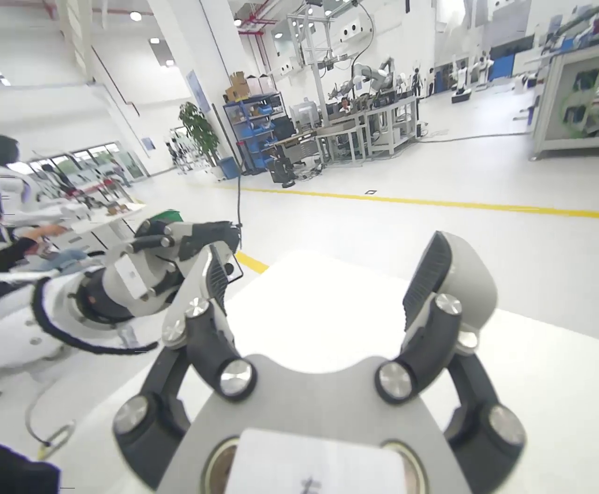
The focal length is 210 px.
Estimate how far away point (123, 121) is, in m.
5.324
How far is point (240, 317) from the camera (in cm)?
50.6
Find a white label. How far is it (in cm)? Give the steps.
Pixel: (318, 460)
Edges: (233, 461), (403, 461)
Size in the image = 403 − 233 = 170 px
Real size ≈ 3.5 cm
Distance from the camera = focal length × real size / size in the image = 210 × 3.5 / 170 = 4.3 cm
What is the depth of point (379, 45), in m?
4.940
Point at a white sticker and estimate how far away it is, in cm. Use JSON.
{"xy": [130, 276], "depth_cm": 18.8}
